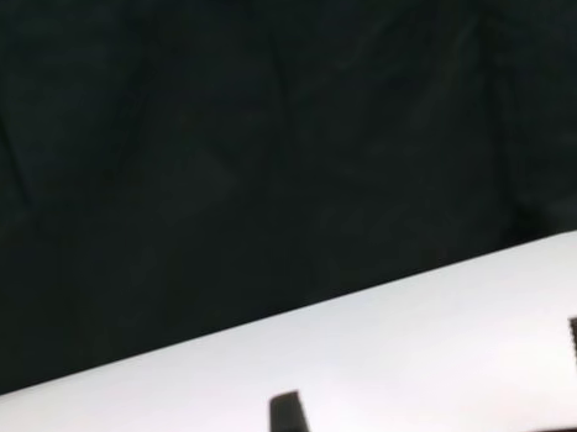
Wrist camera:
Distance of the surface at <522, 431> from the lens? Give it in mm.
369 millimeters
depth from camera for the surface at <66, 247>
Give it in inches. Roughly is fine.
22 inches
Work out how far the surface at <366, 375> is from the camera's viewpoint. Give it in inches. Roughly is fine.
19 inches
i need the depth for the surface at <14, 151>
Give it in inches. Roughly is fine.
21 inches
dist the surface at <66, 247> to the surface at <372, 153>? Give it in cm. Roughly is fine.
25 centimeters
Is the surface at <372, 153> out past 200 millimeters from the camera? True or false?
True
